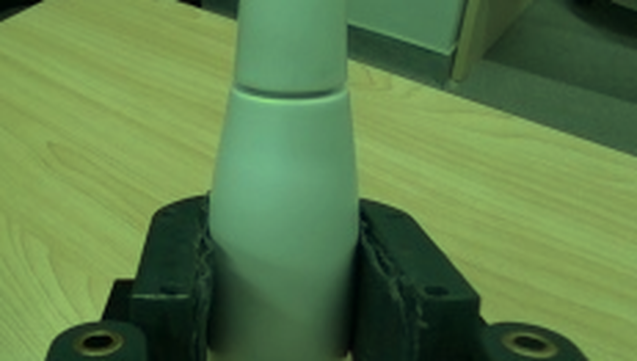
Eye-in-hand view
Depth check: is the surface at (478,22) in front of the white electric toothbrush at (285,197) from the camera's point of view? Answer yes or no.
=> no
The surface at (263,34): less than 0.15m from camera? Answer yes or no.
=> yes
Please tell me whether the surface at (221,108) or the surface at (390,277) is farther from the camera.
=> the surface at (221,108)
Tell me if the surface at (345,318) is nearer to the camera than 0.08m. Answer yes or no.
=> no
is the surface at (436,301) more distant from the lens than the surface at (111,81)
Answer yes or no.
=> no
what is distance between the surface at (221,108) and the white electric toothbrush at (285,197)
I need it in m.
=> 0.298m
